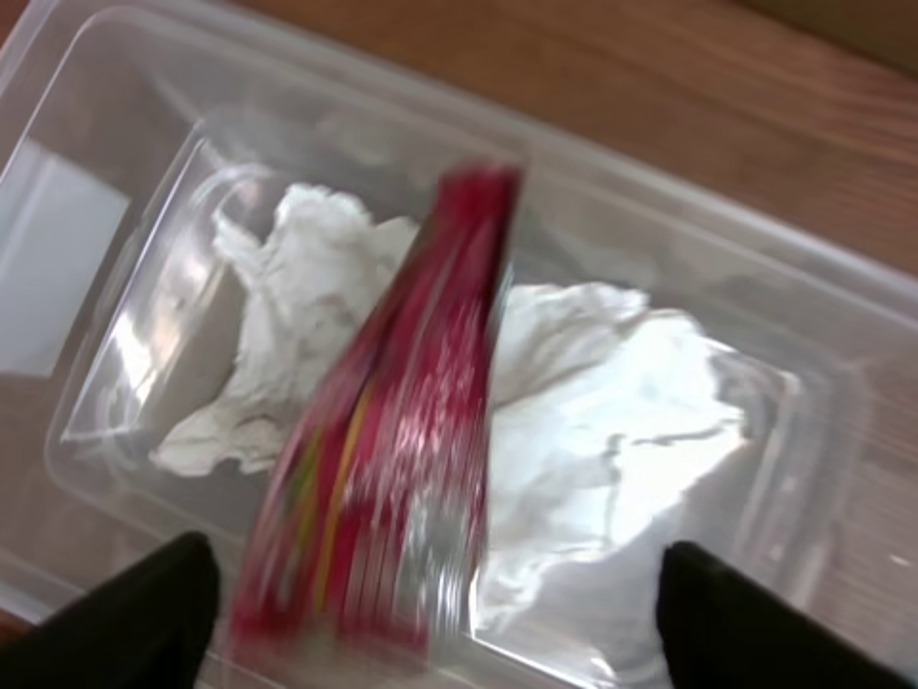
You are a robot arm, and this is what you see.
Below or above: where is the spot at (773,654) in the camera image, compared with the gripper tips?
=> below
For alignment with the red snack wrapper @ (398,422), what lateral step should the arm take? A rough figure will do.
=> left: 1 centimetre
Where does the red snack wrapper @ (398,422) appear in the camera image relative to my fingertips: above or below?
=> above
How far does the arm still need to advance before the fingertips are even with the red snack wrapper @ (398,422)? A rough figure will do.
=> about 7 centimetres
